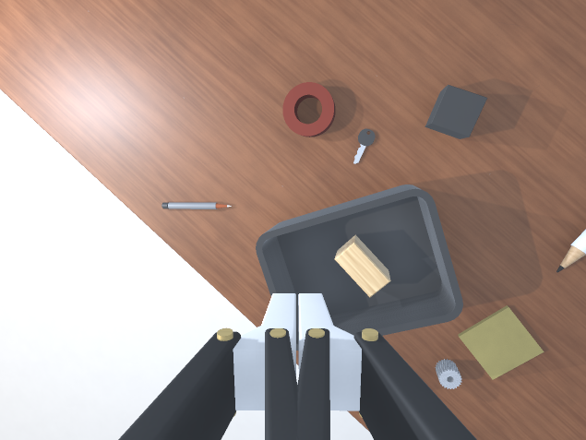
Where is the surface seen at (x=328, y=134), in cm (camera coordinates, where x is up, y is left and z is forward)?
(10.1, -4.3, 42.8)

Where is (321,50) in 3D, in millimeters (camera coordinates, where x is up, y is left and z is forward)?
(194, -33, 415)

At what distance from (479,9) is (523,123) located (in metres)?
0.127

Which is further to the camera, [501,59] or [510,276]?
[510,276]

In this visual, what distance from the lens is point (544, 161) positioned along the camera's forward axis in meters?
0.388

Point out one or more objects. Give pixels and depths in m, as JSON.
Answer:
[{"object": "gear", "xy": [448, 374], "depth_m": 0.421}, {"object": "pen", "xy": [193, 206], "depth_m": 0.467}, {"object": "bin", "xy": [391, 246], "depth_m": 0.431}, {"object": "block", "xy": [363, 266], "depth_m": 0.397}, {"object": "key", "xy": [364, 142], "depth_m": 0.418}, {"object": "tile", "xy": [500, 342], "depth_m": 0.421}]

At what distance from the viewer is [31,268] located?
1.429m

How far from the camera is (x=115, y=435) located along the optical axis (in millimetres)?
1479

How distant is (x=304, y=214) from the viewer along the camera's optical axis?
44.9 cm

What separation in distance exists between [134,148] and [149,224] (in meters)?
0.102

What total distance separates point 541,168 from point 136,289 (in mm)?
1322

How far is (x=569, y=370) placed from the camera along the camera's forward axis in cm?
41.6

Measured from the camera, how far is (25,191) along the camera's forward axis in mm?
1378

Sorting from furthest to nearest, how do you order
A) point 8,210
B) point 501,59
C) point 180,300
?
point 8,210
point 180,300
point 501,59

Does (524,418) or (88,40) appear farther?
(88,40)

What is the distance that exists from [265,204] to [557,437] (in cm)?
44.9

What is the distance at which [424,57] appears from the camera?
15.56 inches

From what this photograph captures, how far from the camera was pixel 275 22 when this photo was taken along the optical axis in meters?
0.420
